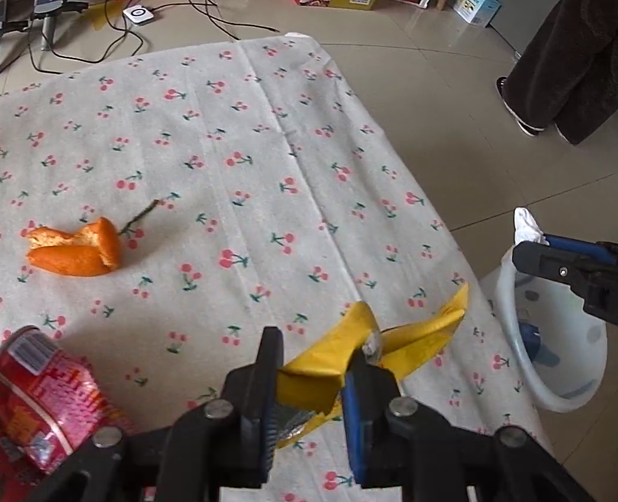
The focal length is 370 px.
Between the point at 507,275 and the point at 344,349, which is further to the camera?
the point at 507,275

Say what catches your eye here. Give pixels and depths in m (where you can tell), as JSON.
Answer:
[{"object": "cherry-print tablecloth", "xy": [206, 142], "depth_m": 0.247}, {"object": "person", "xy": [596, 30]}, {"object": "yellow snack wrapper", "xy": [372, 350]}, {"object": "orange peel", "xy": [79, 252], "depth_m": 0.179}]

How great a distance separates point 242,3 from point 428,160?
688 mm

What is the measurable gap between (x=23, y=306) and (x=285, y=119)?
0.760 ft

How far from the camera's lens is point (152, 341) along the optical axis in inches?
7.41

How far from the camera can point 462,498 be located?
0.153 ft

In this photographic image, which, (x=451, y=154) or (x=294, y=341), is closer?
(x=294, y=341)

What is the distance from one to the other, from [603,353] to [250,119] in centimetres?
43.0

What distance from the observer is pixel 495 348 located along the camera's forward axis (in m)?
0.249

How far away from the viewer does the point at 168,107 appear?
25.3cm

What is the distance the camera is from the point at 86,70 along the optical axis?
0.246m

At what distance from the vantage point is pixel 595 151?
3.705 ft

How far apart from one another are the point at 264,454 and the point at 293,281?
16.0 cm

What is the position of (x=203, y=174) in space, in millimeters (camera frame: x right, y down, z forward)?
(-72, -52, 238)

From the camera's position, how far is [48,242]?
0.178m

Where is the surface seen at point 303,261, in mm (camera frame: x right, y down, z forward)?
(-3, 7, 232)

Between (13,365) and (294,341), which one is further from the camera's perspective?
(294,341)

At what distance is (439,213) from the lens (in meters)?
0.707
